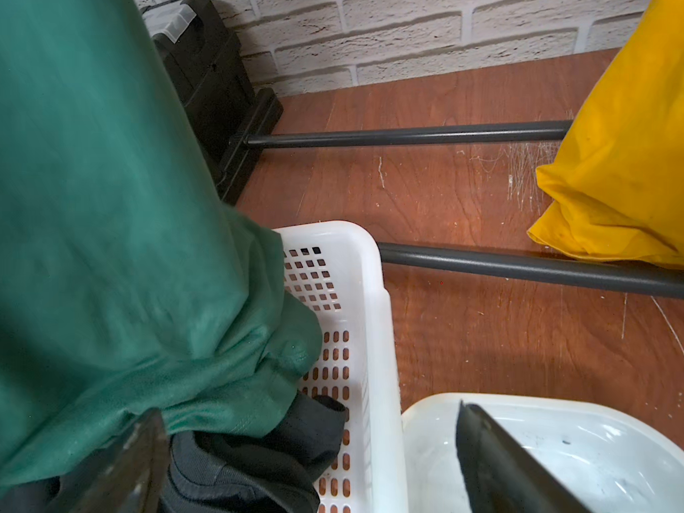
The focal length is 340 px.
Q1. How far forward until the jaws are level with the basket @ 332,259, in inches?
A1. 7.0 inches.

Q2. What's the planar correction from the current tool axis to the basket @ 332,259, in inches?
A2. 0.5 inches to the right, then 2.1 inches down.

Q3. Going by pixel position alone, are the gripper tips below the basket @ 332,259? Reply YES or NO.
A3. YES.

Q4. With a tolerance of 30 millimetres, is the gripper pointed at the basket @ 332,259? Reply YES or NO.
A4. NO.

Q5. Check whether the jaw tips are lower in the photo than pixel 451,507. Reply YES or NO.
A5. NO.

